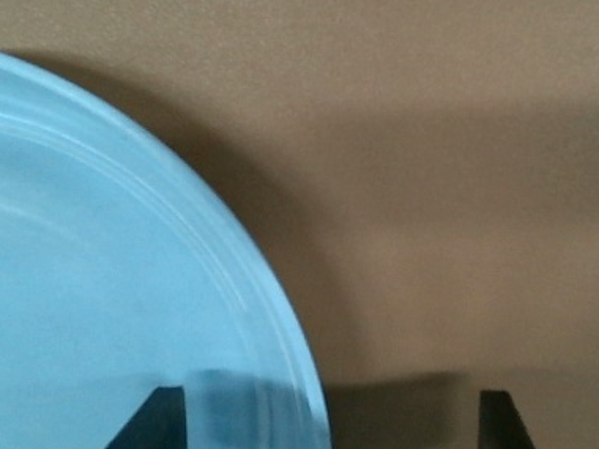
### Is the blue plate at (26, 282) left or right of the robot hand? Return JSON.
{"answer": "left"}

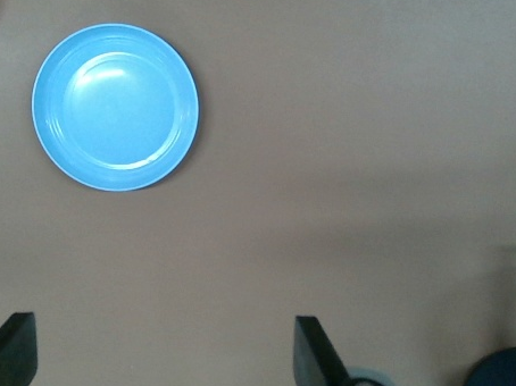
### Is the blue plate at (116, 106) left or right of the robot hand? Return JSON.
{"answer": "left"}

